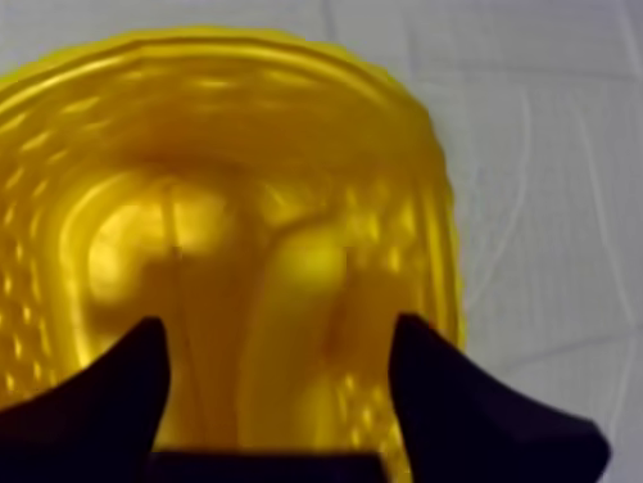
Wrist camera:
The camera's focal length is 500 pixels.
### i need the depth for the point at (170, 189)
233 mm.

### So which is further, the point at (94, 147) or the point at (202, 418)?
The point at (202, 418).

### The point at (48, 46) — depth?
223 mm.

